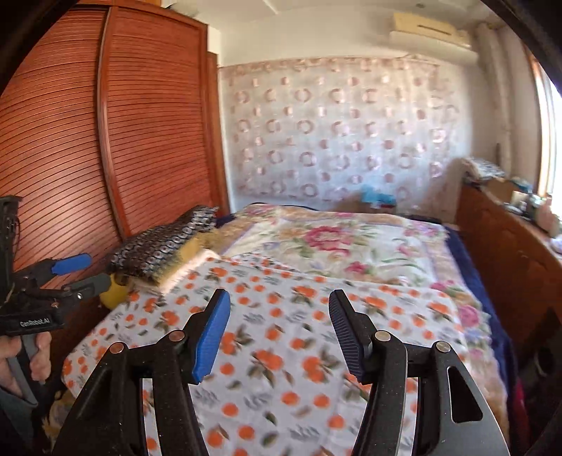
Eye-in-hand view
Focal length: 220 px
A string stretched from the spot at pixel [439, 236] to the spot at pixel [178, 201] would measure 144 cm.
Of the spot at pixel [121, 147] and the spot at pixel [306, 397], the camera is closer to the spot at pixel [306, 397].
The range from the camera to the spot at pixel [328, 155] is 184 cm.
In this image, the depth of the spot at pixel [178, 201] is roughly 102 cm.
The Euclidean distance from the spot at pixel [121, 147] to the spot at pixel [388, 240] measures 129 cm.
